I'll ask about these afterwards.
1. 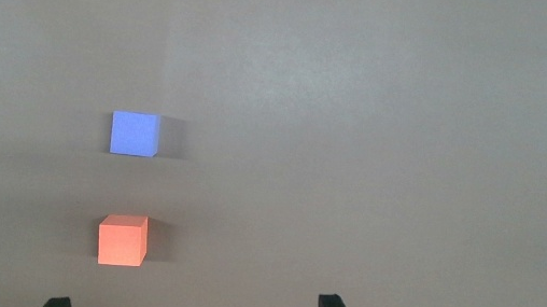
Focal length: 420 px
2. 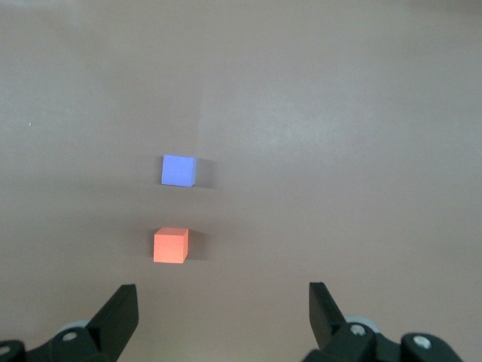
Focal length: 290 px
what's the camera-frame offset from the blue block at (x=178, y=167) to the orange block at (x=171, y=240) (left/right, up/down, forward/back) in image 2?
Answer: 1.9 centimetres to the left, 15.3 centimetres down, 1.9 centimetres forward
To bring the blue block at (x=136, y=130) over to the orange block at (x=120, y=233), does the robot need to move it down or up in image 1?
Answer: Down
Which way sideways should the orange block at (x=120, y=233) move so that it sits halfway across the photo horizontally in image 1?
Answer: Right
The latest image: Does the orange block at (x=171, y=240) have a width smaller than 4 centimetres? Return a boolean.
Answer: False
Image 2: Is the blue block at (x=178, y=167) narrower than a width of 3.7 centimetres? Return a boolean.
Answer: False
